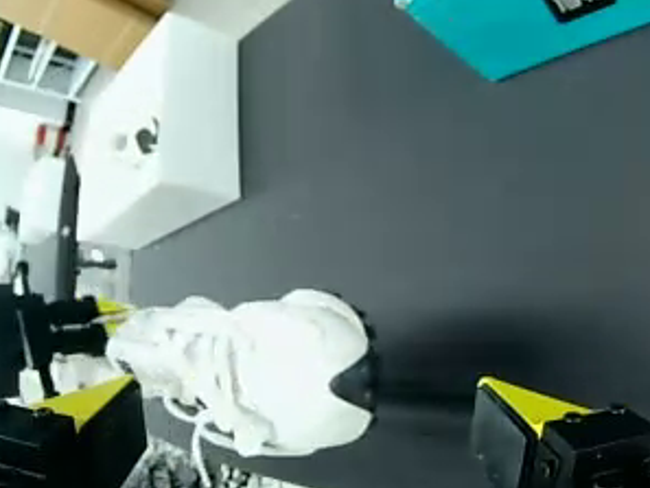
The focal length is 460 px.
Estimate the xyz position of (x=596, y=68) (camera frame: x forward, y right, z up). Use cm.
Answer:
(34.0, 24.3, 15.2)

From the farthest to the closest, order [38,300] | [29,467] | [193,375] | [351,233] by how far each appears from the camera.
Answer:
[351,233] → [38,300] → [193,375] → [29,467]

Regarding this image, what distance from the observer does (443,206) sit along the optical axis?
446 millimetres

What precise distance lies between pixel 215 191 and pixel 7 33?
15.870 feet

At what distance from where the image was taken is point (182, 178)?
2.013 ft

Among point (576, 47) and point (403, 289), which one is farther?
point (403, 289)

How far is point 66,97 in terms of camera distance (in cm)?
459.9

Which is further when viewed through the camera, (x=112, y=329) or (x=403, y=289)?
(x=403, y=289)

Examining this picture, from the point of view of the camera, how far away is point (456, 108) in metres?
0.444

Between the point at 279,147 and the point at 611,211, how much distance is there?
0.445 metres

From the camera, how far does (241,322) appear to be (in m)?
0.271

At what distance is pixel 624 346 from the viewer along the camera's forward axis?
0.307m

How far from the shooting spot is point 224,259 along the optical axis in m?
0.700

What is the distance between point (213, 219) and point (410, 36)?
419 mm

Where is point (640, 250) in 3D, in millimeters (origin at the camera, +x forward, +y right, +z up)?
(308, 251, -8)

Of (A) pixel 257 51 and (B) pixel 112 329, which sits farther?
(A) pixel 257 51

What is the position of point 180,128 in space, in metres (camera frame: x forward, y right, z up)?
(0.626, -0.206, 0.165)

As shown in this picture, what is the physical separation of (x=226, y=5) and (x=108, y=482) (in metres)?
2.879

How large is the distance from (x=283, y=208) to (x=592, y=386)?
0.432 metres

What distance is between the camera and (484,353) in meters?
0.396

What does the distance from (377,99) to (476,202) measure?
182mm

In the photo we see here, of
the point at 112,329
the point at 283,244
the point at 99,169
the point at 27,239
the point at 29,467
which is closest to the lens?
the point at 29,467

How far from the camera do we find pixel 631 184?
316 millimetres
